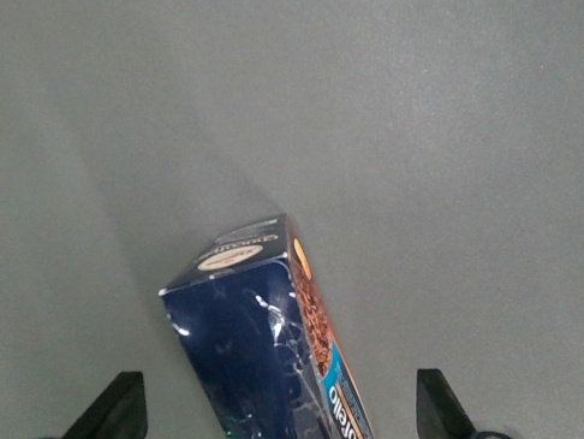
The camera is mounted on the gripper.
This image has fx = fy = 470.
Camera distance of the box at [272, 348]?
Roughly 13.3 cm.
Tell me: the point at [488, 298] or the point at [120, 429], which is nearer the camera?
The point at [120, 429].
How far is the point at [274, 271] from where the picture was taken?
Roughly 13.1 cm.
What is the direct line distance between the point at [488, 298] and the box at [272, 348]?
Roughly 15.2 cm.
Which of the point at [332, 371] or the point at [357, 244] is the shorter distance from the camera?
The point at [332, 371].
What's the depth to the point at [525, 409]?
Roughly 24.5 cm.
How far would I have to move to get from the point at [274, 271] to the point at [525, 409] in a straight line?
Roughly 19.5 cm.
